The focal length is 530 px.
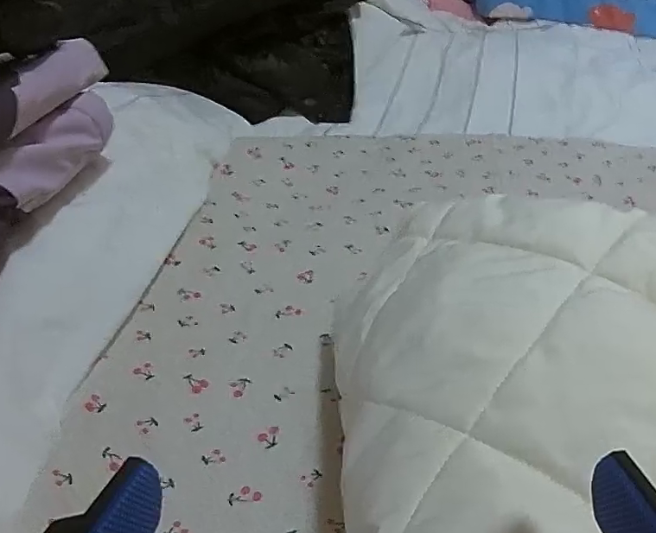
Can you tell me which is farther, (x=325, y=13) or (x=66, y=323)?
(x=325, y=13)

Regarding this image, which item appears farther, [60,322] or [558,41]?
[558,41]

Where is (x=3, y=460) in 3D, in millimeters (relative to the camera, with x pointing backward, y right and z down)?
(-242, -185, 103)

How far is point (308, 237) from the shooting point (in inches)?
18.67

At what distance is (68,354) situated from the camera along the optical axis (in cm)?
31.3

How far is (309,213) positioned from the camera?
1.671 feet

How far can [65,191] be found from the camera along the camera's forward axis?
376 mm

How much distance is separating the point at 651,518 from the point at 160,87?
2.125 ft

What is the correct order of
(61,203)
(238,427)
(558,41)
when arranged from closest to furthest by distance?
(238,427), (61,203), (558,41)

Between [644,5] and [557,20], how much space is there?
189 mm

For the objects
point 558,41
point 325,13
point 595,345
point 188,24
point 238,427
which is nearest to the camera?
point 595,345

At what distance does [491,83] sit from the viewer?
0.710 m

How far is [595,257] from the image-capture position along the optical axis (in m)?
0.208

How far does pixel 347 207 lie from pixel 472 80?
0.348 metres

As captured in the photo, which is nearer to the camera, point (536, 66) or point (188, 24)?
point (188, 24)

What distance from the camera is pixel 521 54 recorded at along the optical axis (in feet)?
2.500

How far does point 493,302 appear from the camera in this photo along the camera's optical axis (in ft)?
0.659

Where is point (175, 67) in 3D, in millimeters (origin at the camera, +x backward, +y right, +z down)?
(-623, -195, -253)

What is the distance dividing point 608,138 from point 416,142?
258 millimetres

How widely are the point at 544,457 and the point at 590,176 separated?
19.23 inches

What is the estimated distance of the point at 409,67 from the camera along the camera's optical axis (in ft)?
2.468

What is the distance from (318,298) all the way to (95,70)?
261mm

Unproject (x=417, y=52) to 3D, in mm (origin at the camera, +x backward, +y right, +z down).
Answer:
(-777, 133, -338)
